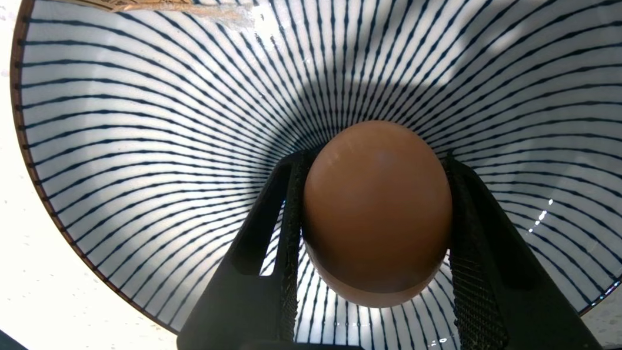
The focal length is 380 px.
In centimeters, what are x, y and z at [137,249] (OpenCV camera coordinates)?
(-6.4, 2.8, 14.5)

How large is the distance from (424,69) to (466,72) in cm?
1.2

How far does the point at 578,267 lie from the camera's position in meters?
0.118

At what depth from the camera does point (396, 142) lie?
0.333 feet

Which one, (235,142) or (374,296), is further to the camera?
(235,142)

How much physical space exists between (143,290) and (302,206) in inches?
3.13

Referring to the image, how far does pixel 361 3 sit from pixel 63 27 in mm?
76

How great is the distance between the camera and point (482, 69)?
10.7 cm

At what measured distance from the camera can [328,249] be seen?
0.105 metres

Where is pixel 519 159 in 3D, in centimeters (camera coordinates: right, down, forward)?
(6.9, -0.5, 11.9)

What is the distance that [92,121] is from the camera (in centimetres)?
12.0

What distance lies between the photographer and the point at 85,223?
131 millimetres

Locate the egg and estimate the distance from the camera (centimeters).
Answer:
[377, 209], 9.7 centimeters

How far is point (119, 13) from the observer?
0.338 ft

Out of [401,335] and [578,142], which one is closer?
[578,142]

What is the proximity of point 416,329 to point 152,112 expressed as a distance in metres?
0.132

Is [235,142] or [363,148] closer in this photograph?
[363,148]

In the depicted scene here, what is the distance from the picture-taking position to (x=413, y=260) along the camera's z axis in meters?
0.100
